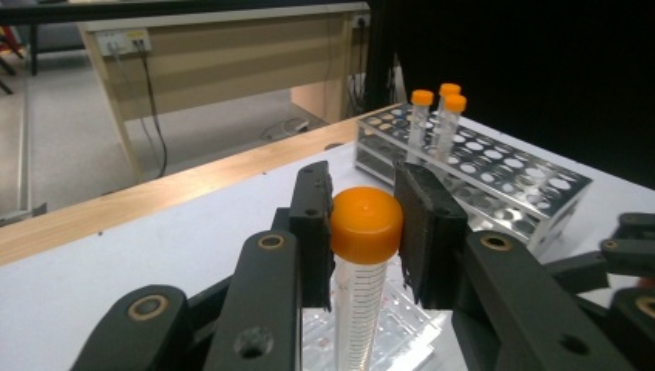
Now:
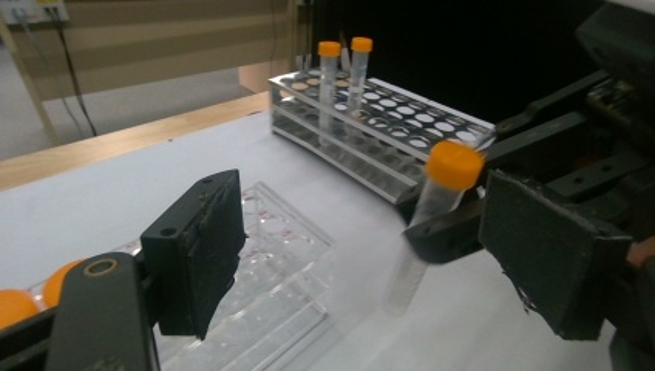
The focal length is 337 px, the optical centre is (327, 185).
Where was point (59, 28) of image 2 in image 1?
[143, 57]
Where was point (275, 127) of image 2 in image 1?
[359, 163]
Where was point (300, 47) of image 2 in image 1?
[353, 67]
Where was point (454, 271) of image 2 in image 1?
hidden
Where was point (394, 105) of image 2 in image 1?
[481, 149]
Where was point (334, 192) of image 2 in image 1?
hidden
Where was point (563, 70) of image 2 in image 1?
[641, 94]
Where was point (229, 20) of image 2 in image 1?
[288, 44]
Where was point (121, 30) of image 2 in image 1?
[193, 56]
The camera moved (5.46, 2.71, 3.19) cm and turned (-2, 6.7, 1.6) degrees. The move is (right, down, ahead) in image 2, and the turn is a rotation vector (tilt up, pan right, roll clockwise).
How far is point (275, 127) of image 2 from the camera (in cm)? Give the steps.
Match in image 1: (359, 163)
Lens distortion: small
With the camera's turn undone = (359, 163) rotated by (2, -6.7, -1.6) degrees = (319, 151)
Disparity in x = 319 - 275 = 44 px
Pixels from centre = 319 - 327 = -8 px
Depth = (focal length × move right - pixels from centre × move ahead) / disparity = (337 × 5.46 - (-8) × 3.19) / 44 = (1840.02 - (-25.52)) / 44 = 1865.54 / 44 = 42.4 cm
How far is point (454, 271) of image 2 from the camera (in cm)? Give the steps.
Match in image 1: hidden, so can't triangulate
Depth ≈ 27.9 cm
